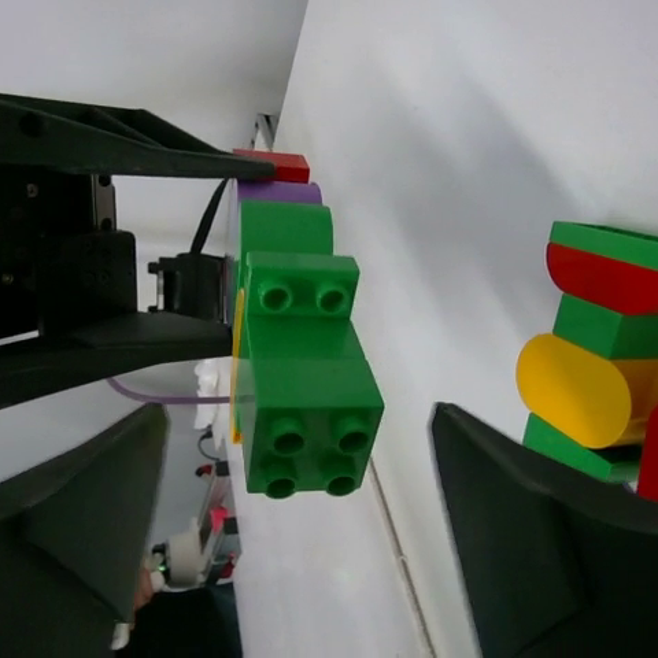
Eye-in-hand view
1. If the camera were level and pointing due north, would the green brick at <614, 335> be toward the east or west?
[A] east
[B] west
A
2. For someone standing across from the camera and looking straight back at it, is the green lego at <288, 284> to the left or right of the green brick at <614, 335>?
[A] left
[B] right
B
